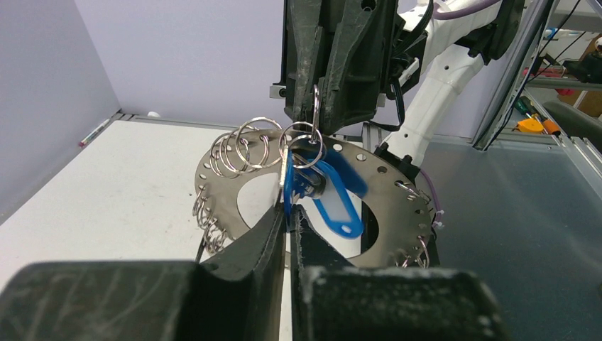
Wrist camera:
Query: Using depth, how far is the table located at column 142, row 185 from the blue plastic tag located at column 335, row 199? Round it. Reply in plain English.
Result: I get 65 centimeters.
Query: What's the depth to the blue-headed key located at column 287, row 192? Round it. Reply in plain English.
Result: 13 centimeters or so.
Query: Taking depth into account, what's the distance between the blue-headed key located at column 287, row 192 and the pen located at column 92, row 133? Round it. Reply in plain English.
Result: Close to 92 centimeters.
Query: How far does the camera sit from the blue plastic tag located at column 335, row 199? Round it. Reply in plain English.
Result: Close to 15 centimeters.
Query: Where along the depth axis is the table located at column 142, row 185, counting from the camera? Round it. Reply in plain English.
Result: Roughly 68 centimeters.
